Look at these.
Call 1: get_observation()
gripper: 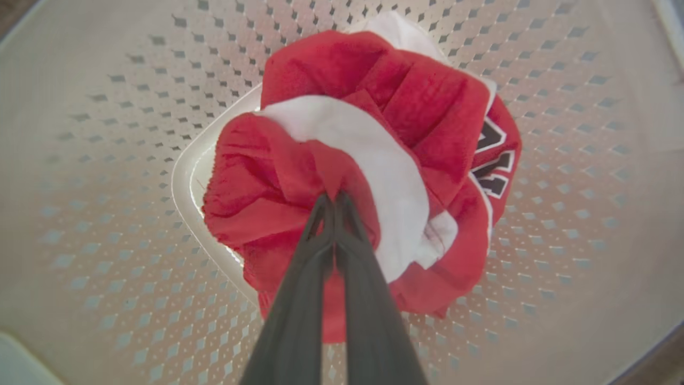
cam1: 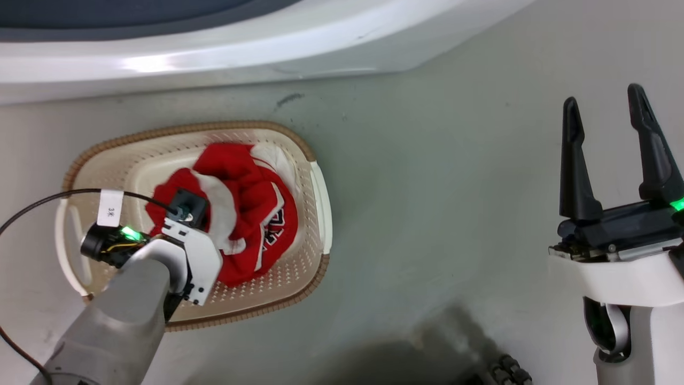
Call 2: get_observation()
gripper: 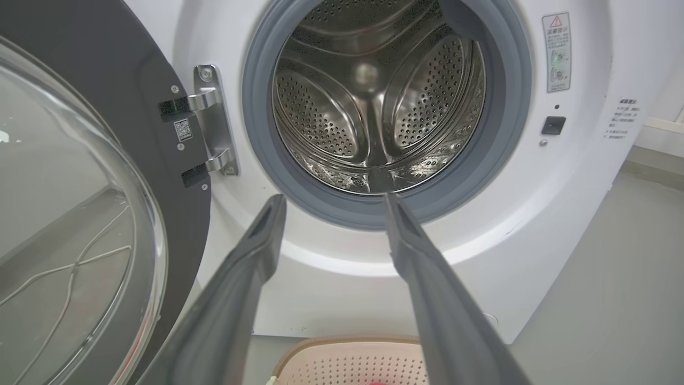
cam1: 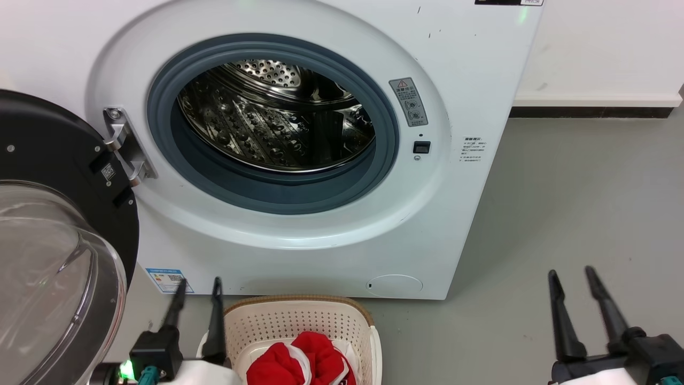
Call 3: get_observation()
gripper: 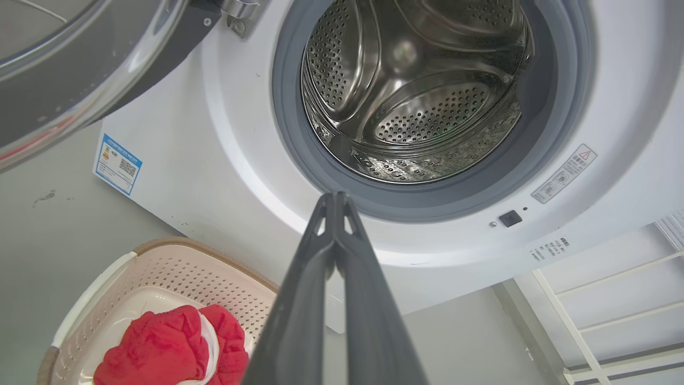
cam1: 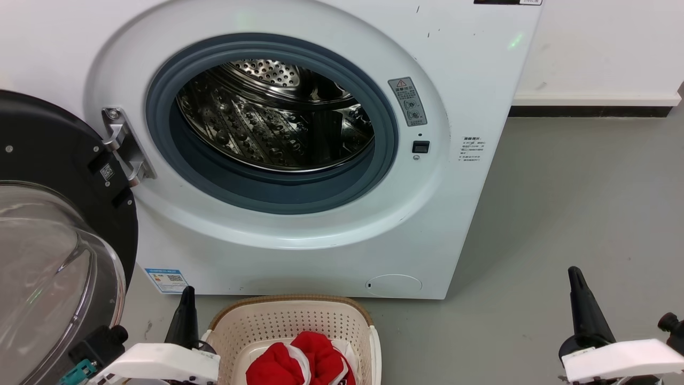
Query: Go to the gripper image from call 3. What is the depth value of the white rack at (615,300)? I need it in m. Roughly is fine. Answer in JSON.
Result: {"value_m": 1.54}
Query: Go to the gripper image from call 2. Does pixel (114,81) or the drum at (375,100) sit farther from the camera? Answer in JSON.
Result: {"value": "drum at (375,100)"}
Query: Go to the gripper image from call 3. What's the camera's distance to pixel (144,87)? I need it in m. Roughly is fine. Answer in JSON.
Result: {"value_m": 0.25}
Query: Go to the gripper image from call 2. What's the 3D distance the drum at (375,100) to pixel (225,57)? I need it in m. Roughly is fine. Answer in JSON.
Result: {"value_m": 0.45}
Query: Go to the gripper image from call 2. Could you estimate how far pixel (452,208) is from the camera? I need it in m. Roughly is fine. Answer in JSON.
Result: {"value_m": 0.38}
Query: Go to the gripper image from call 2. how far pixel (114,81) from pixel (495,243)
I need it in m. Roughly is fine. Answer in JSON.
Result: {"value_m": 0.48}
